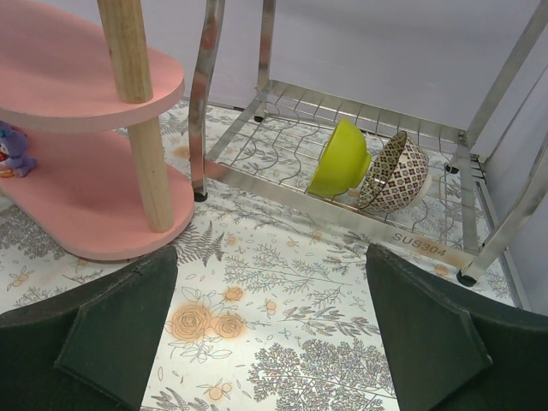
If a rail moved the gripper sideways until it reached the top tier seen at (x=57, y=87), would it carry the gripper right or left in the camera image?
left
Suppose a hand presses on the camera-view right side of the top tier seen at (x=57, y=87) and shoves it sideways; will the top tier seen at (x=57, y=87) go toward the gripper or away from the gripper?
away from the gripper
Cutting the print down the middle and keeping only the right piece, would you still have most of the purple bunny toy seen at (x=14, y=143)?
no
